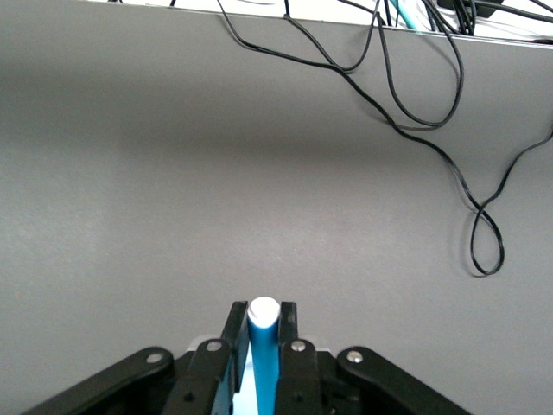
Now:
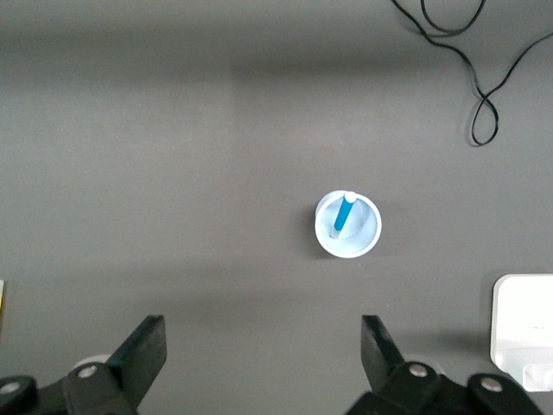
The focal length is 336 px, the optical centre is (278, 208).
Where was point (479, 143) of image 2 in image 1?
[484, 273]
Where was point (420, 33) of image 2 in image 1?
[387, 122]
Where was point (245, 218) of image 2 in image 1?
hidden
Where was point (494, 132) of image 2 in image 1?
[500, 258]
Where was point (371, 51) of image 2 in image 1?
[324, 135]
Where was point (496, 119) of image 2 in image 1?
[499, 240]
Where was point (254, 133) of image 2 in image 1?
[136, 232]
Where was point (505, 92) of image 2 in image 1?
[504, 205]
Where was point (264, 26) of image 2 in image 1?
[178, 88]
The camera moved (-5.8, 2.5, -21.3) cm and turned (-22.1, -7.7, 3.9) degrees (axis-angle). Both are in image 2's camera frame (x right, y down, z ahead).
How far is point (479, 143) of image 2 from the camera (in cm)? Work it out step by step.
In image 1: (484, 273)
Lens distortion: small
Without the rotation = (484, 273) rotated by (22.1, 7.7, -3.9) degrees = (554, 124)
Parallax in x = 554 - 479 = 75 px
Pixels from centre = 554 - 278 = 276 px
Depth = (focal length · move right - pixels from centre · move ahead) / parallax = (336 · (-5.8) - 276 · (-21.3)) / 75 = (-1948.8 - (-5878.8)) / 75 = 3930 / 75 = 52.4 cm
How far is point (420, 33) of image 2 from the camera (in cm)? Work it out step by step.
In image 1: (387, 122)
Lens distortion: small
Without the rotation = (387, 122) rotated by (22.1, 7.7, -3.9) degrees = (458, -64)
Parallax in y = -64 - 33 = -97 px
Pixels from centre = -64 - 208 = -272 px
Depth = (focal length · move down - pixels from centre · move ahead) / parallax = (336 · 2.5 - (-272) · (-21.3)) / (-97) = (840 - 5793.6) / (-97) = -4953.6 / (-97) = 51.1 cm
